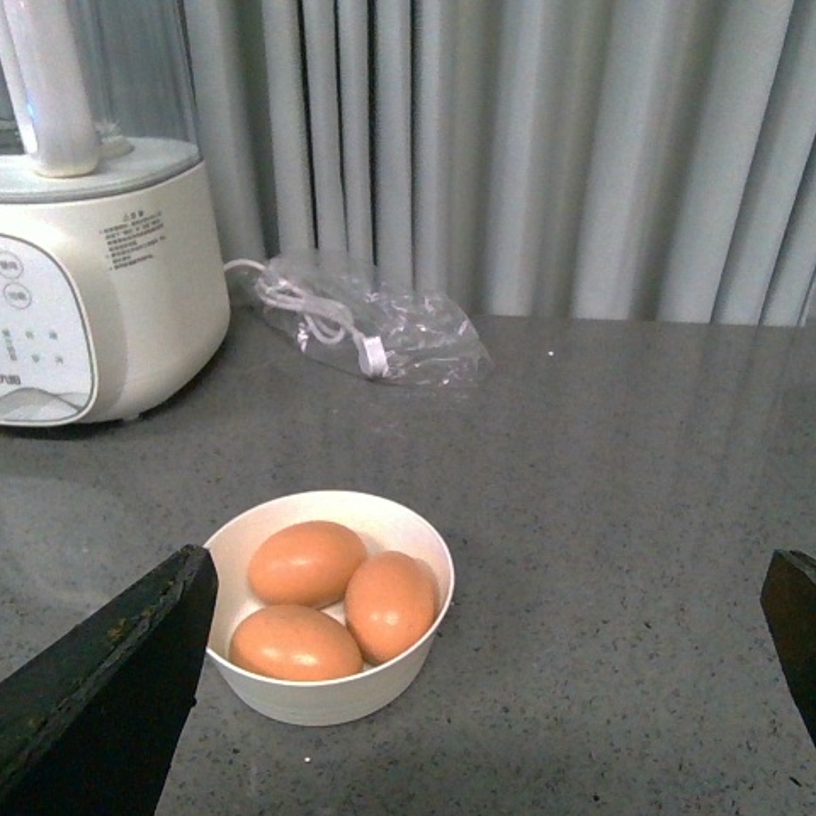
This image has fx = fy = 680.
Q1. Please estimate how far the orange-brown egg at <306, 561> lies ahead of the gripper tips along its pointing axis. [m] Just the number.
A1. 0.168

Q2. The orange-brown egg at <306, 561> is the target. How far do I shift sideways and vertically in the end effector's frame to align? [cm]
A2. left 6.3, then down 15.1

